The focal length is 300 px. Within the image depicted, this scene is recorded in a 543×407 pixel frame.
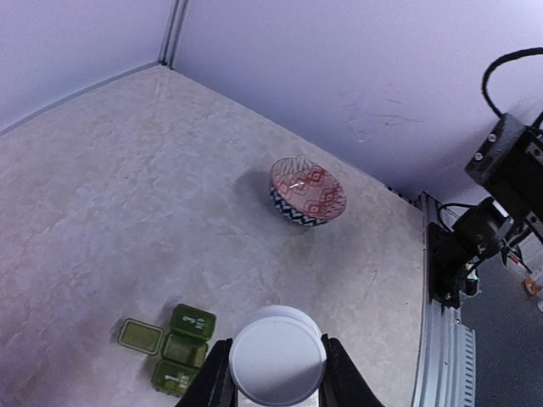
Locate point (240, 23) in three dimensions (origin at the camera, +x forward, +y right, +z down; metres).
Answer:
(0.598, -0.073, -0.413)

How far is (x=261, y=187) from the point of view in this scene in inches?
18.25

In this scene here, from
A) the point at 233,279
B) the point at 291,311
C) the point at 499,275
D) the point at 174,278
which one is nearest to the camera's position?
the point at 291,311

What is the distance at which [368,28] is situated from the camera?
0.513 meters

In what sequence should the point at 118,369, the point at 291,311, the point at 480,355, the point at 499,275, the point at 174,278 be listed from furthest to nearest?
the point at 499,275 → the point at 480,355 → the point at 174,278 → the point at 118,369 → the point at 291,311

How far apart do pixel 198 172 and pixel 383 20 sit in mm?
462

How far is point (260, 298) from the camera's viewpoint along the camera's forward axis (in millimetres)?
333

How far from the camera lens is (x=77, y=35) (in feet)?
1.324

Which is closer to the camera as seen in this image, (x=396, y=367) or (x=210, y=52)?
(x=396, y=367)

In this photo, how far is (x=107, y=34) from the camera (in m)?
0.470

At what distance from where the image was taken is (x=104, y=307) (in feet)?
0.840

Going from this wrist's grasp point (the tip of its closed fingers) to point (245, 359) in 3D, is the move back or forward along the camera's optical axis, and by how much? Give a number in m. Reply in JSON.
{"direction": "back", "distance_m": 0.018}

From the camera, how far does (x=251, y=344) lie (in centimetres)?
7.8

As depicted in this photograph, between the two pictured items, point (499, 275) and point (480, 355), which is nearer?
point (480, 355)

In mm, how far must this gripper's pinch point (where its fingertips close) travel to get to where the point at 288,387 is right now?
20

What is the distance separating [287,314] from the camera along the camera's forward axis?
86 millimetres

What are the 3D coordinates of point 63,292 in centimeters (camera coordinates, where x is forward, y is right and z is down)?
(24.5, -21.4, 9.1)

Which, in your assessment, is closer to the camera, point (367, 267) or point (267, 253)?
point (267, 253)

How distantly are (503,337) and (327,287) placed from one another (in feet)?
1.333

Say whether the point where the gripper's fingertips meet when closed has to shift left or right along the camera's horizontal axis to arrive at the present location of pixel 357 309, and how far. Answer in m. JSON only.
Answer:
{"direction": "right", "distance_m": 0.111}

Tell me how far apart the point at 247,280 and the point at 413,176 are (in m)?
0.507

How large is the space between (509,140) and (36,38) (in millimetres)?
633

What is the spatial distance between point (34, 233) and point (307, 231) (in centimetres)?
36.5

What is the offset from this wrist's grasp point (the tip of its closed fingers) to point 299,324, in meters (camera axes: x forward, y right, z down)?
(-0.014, 0.006, -0.017)

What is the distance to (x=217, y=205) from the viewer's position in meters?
0.405

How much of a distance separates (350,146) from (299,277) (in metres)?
0.411

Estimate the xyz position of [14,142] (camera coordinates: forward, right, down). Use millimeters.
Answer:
(333, -395, -94)
